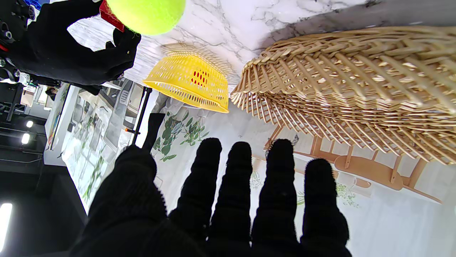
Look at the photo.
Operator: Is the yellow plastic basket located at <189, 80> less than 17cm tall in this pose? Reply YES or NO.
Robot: YES
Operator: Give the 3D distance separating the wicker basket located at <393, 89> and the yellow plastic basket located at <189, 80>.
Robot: about 27cm
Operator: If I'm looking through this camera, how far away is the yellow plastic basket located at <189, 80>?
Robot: about 33cm
